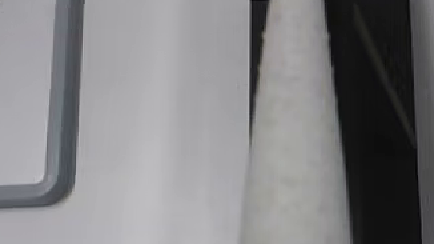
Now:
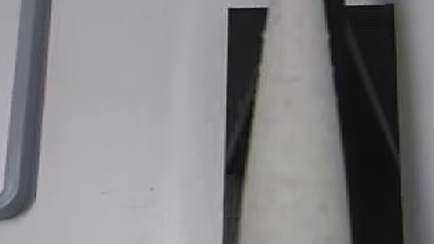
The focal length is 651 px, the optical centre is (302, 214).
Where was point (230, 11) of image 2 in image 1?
[253, 2]
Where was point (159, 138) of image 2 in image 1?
[186, 126]
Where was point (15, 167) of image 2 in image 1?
[53, 156]
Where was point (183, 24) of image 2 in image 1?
[207, 17]
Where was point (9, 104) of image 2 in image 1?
[47, 97]
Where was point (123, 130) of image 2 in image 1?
[152, 119]
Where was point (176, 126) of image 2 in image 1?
[202, 114]
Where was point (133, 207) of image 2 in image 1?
[163, 192]
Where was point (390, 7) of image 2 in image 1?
out of view
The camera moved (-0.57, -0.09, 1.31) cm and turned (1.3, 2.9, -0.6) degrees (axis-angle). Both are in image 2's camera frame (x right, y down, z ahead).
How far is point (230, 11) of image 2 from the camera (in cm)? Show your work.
Match in image 1: (253, 2)
Lens distortion: small
Corrected for the turn = (253, 2) rotated by (-1.3, -2.9, 0.6) degrees = (222, 17)
Parallax in x = 222 − 230 = -8 px, too small to triangulate
Depth ≈ 30.3 cm
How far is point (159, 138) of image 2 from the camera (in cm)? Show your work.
Match in image 1: (186, 126)
Lens distortion: small
Corrected for the turn = (186, 126) rotated by (-1.3, -2.9, 0.6) degrees = (153, 139)
Parallax in x = 153 − 159 = -6 px, too small to triangulate
Depth ≈ 29.5 cm
